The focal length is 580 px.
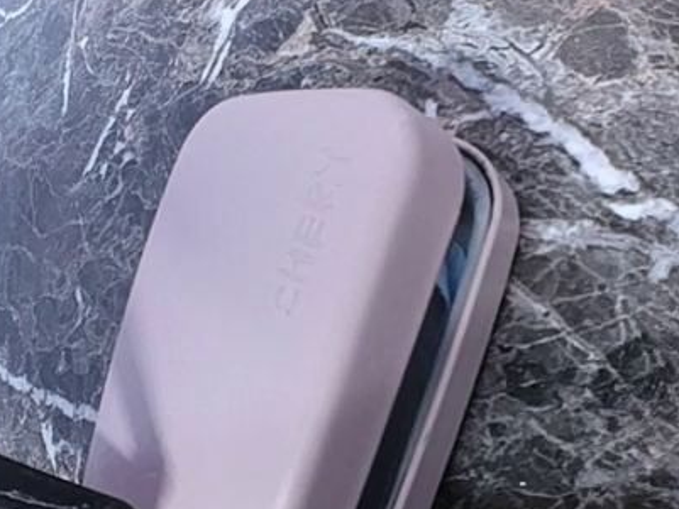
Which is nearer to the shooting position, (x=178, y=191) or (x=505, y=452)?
(x=505, y=452)

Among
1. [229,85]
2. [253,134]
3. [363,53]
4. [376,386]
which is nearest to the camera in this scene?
[376,386]

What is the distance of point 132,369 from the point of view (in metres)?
0.110

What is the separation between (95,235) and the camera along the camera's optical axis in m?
0.199

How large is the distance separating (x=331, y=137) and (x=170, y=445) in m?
0.059

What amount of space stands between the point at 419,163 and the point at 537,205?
3.6 centimetres

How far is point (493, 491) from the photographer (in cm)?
9.5

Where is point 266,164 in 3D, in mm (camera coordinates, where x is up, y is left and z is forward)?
(15, 13, 99)

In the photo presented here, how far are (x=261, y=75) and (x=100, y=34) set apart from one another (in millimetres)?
137

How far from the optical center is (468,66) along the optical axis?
0.122m

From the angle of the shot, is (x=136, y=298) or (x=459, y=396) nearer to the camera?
(x=459, y=396)

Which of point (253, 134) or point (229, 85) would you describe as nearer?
point (253, 134)

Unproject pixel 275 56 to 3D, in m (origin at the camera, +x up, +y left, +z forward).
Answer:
(0.058, 0.019, 0.163)

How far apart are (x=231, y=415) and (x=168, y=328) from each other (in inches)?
1.04

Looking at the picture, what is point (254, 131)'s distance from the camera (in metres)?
0.105

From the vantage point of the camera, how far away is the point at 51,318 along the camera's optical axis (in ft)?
0.681

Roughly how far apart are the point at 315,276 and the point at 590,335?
0.160 ft

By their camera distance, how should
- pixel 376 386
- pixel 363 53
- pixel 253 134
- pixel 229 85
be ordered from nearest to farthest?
pixel 376 386 < pixel 253 134 < pixel 363 53 < pixel 229 85

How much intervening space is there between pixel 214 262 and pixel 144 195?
9.7 cm

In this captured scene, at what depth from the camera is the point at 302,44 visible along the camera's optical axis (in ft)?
0.514

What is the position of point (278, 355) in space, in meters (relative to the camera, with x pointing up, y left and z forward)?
(-0.015, 0.009, 0.083)

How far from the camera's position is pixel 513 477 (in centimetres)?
9.4

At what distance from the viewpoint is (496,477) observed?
96mm
